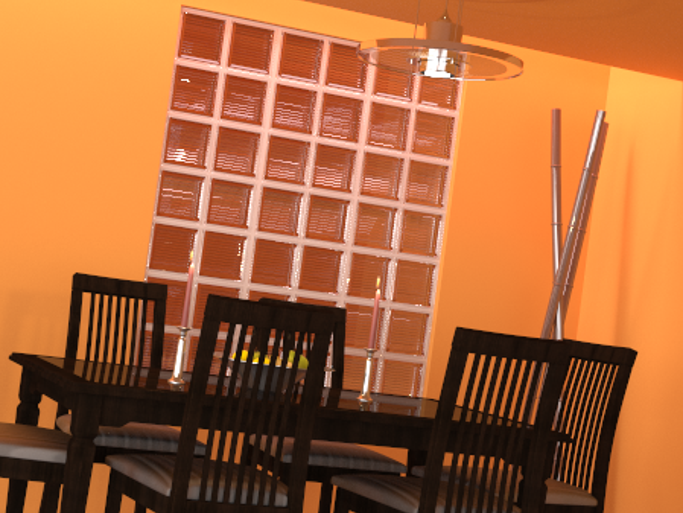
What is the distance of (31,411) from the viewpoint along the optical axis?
3.40 meters

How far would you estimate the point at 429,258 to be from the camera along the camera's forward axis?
4822mm

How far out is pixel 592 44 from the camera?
4.29 meters

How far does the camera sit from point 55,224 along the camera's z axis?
13.9 ft

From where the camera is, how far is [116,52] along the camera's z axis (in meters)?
4.31

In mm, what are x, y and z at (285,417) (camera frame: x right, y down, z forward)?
(-119, 338, 2838)

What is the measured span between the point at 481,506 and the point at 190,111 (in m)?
1.90

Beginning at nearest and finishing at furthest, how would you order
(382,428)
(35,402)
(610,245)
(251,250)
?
(382,428)
(35,402)
(251,250)
(610,245)

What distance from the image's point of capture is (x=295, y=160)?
4607 millimetres

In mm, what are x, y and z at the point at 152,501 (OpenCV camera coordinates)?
(-401, 521, 2851)

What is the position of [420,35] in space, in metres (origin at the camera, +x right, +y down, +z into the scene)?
(0.27, -0.77, 4.77)

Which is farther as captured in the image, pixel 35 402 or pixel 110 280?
pixel 110 280

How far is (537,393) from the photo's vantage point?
5008 mm

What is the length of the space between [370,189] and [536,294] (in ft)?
2.49

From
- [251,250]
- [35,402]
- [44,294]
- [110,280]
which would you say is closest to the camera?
[35,402]

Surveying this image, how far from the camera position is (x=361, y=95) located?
4708 millimetres

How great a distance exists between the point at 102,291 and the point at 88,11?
1009 mm

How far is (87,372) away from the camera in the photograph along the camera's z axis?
3.14 m

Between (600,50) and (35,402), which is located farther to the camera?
(600,50)

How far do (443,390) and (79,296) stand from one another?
125 cm

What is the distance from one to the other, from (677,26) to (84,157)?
72.2 inches

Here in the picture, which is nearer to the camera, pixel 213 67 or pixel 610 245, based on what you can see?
pixel 213 67

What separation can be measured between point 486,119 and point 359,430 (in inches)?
78.9
